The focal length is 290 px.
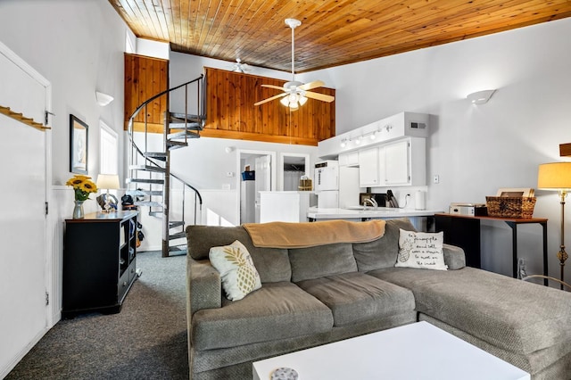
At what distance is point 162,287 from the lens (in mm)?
3553

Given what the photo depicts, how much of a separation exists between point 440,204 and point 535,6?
2.54 meters

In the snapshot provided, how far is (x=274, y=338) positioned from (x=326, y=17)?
3954mm

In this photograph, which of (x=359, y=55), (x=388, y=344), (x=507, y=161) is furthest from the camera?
(x=359, y=55)

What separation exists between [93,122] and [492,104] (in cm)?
516

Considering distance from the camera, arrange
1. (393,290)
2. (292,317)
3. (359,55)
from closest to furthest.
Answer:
(292,317)
(393,290)
(359,55)

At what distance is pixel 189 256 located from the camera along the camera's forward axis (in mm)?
2270

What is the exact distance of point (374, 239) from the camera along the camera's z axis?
2.74m

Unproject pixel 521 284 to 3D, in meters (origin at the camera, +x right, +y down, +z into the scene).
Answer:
(1.74, 0.69, 2.14)

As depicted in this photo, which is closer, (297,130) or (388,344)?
(388,344)

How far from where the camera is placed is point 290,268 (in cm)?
240

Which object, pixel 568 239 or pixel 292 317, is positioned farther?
pixel 568 239

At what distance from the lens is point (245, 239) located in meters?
2.38

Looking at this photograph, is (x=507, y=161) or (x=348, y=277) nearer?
(x=348, y=277)

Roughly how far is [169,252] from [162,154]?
184 centimetres

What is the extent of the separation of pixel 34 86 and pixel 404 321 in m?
3.36

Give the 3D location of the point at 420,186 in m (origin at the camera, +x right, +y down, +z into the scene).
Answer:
(2.17, -0.05, 4.66)

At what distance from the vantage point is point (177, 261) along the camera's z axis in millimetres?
4863

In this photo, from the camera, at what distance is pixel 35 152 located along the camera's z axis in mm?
2281

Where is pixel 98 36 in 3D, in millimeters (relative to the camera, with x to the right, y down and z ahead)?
(-2496, -2055, 3871)

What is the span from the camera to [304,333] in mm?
1750

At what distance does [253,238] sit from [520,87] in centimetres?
358

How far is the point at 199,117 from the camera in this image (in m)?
5.15
